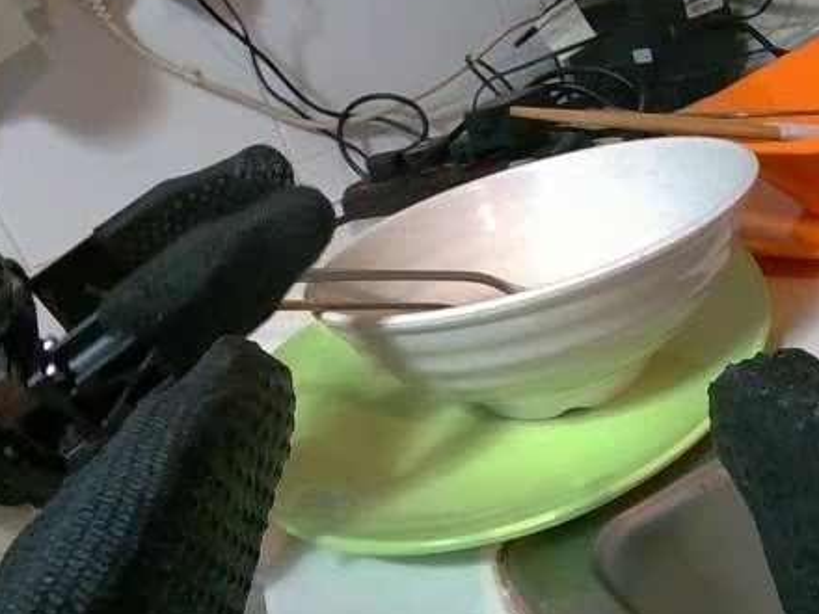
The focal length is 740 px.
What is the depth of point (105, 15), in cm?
67.0
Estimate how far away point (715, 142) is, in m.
0.26
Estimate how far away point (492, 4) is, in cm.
78.9
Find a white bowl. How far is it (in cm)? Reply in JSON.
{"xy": [617, 233], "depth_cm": 30.3}
